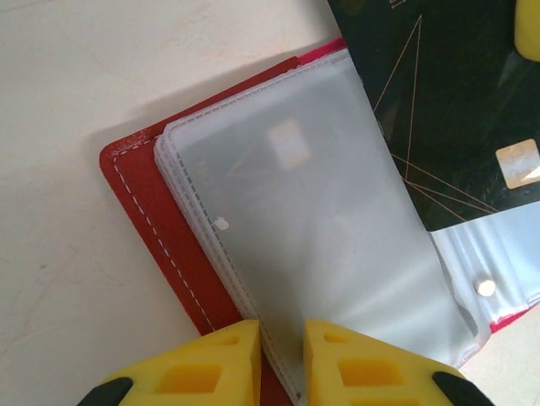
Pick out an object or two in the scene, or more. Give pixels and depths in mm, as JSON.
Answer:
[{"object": "gold chip", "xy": [519, 163], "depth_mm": 85}]

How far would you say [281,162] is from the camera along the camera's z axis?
9.5 cm

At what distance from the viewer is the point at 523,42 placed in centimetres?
7.7

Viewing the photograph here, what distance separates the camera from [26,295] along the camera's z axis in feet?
0.29

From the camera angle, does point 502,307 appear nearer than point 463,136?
No

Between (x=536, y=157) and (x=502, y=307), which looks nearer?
(x=536, y=157)

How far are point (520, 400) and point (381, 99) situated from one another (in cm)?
11.2

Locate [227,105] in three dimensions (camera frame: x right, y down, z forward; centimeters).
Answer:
(-1.1, -2.5, 9.1)

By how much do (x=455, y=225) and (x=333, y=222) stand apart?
3.8 cm

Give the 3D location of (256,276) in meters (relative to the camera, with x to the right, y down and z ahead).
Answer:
(-0.003, 0.019, 0.095)

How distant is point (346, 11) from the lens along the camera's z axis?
92 millimetres

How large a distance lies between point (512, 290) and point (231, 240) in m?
0.09

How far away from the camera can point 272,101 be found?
9.3cm

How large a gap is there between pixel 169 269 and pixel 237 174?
30mm

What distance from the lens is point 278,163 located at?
94 millimetres

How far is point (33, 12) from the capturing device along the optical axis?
0.288ft

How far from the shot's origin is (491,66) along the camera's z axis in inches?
3.21
